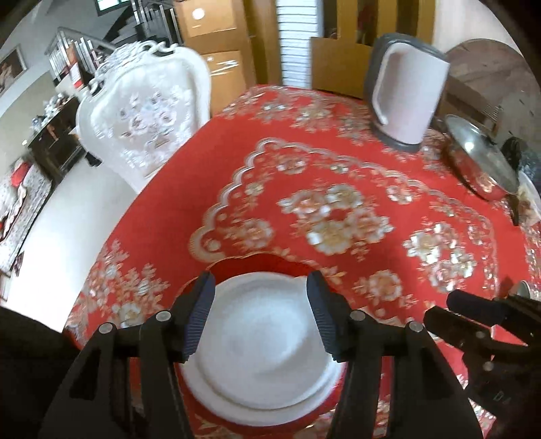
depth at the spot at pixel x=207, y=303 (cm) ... 10
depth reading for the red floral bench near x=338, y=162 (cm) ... 35
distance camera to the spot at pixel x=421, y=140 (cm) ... 35
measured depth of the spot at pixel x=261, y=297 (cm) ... 19
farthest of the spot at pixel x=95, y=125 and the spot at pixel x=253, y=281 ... spot at pixel x=95, y=125
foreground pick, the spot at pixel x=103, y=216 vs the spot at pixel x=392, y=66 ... spot at pixel x=392, y=66
